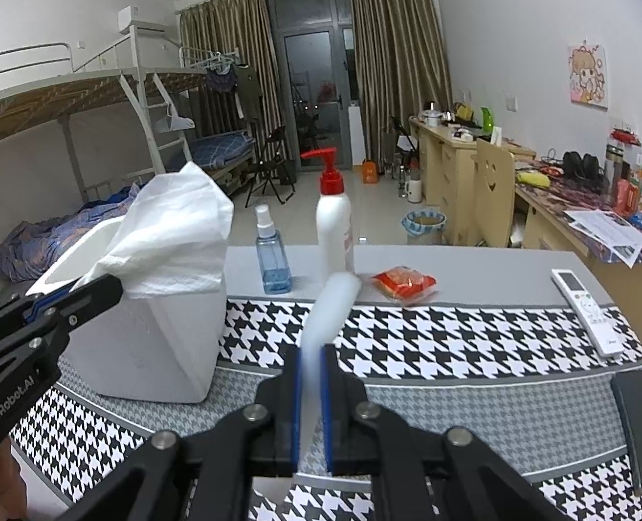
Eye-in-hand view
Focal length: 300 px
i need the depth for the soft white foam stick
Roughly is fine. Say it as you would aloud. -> five inches
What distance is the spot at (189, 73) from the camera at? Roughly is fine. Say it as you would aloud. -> eighty-four inches
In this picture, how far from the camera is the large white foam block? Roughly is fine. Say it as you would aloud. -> no large white foam block visible
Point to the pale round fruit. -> pale round fruit not visible
